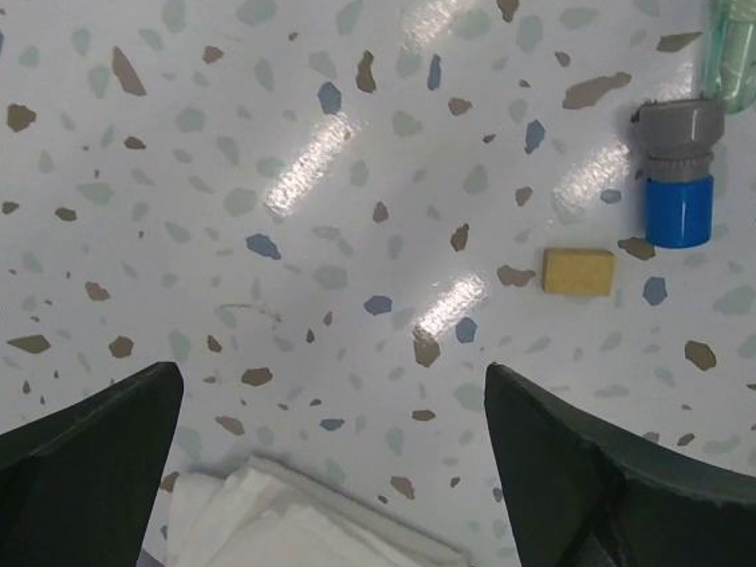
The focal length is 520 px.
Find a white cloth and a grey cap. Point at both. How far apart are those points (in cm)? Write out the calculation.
White cloth: pixel (263, 535), depth ≈ 33.1 cm
Grey cap: pixel (680, 130), depth ≈ 21.9 cm
Offset in the image plane ≈ 29.9 cm
Depth offset = 33.1 − 21.9 = 11.2 cm
Distance = √(offset in the image plane² + depth offset²) = √(29.9² + 11.2²) = 31.9 cm
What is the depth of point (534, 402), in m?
0.11
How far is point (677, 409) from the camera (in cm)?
29.2
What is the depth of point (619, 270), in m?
0.27
